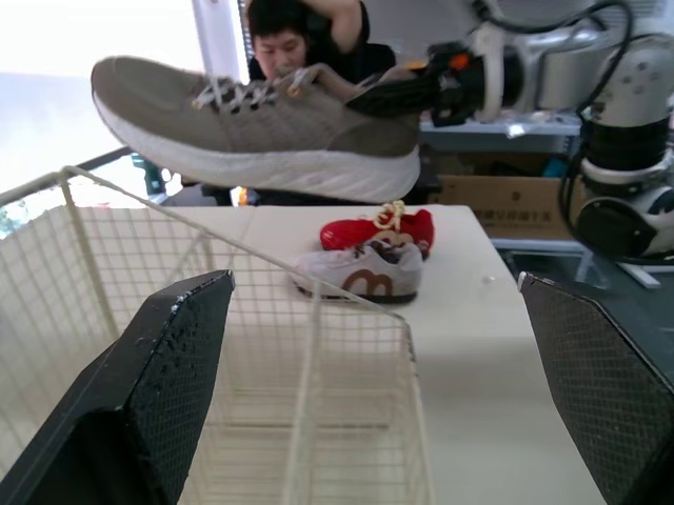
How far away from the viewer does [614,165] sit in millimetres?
336

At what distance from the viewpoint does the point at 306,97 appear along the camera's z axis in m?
0.298

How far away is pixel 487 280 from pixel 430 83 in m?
0.324

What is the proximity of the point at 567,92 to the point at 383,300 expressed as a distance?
0.284 meters

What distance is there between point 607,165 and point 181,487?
38.3 centimetres

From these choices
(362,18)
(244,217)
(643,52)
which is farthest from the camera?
(362,18)

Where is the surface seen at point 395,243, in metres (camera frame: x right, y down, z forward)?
(0.078, -0.011, 0.578)

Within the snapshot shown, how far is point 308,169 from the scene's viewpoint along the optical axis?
12.18 inches

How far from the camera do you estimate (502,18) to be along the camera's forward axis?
29.7 centimetres

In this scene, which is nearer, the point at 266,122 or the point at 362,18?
the point at 266,122

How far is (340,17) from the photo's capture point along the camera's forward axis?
1.085 metres

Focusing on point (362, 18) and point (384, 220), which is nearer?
point (384, 220)

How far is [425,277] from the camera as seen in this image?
21.94 inches

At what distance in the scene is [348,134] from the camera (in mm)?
309

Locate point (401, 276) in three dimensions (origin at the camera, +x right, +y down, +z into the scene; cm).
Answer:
(7.3, 2.9, 48.5)

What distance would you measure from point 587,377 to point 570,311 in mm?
12

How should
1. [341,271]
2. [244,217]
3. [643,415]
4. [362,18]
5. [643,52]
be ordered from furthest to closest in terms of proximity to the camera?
1. [362,18]
2. [244,217]
3. [341,271]
4. [643,52]
5. [643,415]

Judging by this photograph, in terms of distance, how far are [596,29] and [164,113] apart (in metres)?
0.310

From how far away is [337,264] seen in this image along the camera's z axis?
499 millimetres

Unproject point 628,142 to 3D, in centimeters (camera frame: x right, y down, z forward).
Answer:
(22.7, -8.5, 32.2)

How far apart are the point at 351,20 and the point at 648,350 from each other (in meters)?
1.209

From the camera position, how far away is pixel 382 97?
0.303 metres
